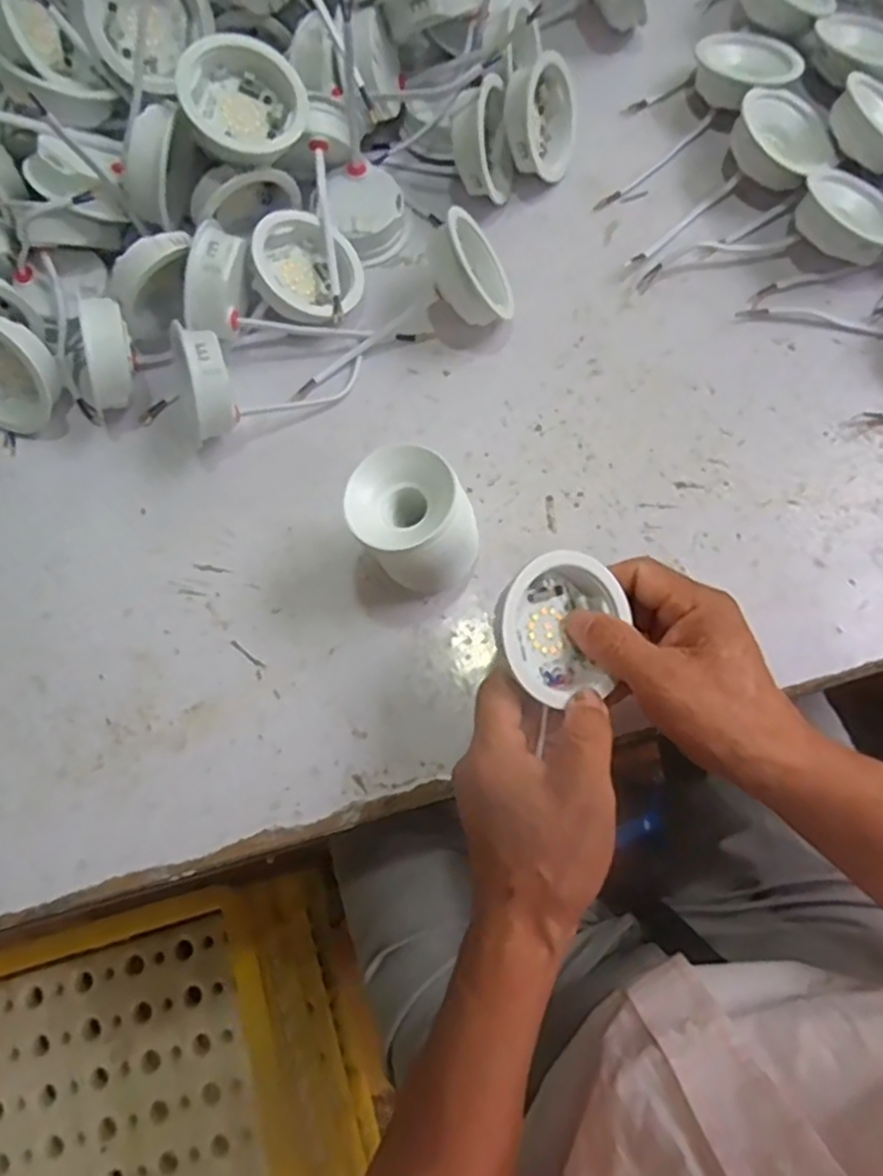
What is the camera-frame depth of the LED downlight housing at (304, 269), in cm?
47.5
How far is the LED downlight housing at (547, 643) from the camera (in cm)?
36.4
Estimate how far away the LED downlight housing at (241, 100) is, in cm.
43.8
